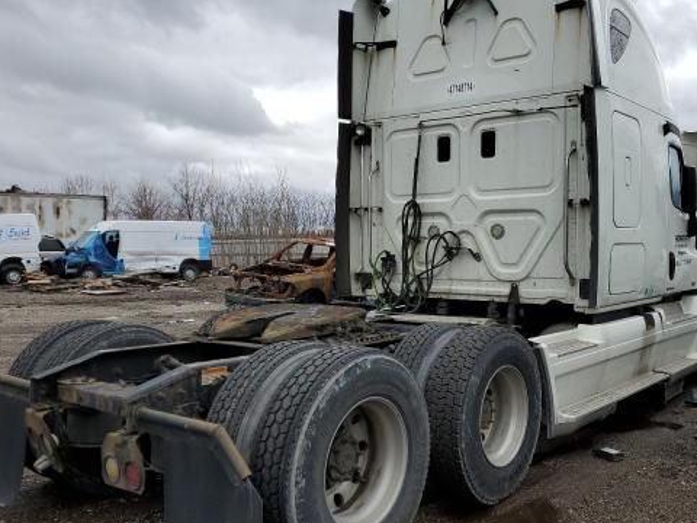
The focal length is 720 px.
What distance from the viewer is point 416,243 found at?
20.0 ft

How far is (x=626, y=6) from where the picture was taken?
5.86 metres

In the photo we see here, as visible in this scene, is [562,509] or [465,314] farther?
[465,314]

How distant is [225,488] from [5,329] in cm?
1383

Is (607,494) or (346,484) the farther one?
(607,494)

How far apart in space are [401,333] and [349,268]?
1739mm

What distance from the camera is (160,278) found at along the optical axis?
2897cm

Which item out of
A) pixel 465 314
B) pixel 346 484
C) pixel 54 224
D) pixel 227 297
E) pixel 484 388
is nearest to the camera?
pixel 346 484

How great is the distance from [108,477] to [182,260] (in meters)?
26.7

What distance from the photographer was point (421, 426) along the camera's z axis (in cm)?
361

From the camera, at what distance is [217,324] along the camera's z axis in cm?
468

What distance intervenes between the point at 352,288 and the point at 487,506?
2.79 meters

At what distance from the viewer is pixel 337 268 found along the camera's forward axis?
6488 mm

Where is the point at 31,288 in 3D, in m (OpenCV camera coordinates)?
(-10.93, 0.93, 25.28)

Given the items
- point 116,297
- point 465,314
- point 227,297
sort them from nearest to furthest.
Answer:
point 465,314
point 227,297
point 116,297

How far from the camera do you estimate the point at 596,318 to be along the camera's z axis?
5537 mm

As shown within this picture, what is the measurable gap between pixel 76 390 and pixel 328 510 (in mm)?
1368

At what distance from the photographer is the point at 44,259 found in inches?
1132

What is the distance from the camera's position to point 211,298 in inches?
875

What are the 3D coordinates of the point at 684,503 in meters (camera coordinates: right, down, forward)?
(2.04, 1.47, 4.23)

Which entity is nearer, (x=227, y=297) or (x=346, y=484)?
(x=346, y=484)

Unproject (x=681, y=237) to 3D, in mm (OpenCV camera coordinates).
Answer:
(3306, -238, 6975)

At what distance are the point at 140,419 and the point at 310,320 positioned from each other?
5.69 ft
